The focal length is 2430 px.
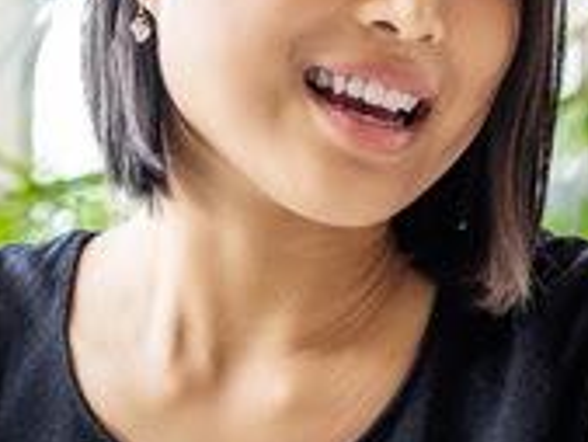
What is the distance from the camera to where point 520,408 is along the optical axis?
1173 millimetres

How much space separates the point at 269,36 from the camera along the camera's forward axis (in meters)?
1.11

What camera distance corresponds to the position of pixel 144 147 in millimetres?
1238

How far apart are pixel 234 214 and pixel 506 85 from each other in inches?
5.9

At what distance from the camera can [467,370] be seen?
1.21 meters

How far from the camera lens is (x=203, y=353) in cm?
122

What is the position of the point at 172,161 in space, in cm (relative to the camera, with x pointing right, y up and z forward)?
(-6, 3, 124)

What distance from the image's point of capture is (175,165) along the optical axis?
48.8 inches

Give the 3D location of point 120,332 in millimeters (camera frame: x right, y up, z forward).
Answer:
(-89, -57, 1244)

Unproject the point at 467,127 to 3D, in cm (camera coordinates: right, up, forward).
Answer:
(8, 4, 115)

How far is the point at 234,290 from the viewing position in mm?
1225

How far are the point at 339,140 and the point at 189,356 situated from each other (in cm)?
17

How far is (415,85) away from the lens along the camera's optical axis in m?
1.10

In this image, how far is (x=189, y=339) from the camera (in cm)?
122
